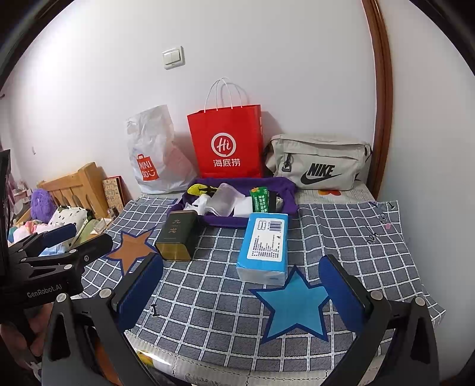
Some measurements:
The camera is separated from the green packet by 21 inches.
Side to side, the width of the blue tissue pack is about 3 inches.
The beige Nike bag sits 22 inches from the camera.
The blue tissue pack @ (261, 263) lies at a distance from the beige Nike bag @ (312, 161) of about 15 inches.
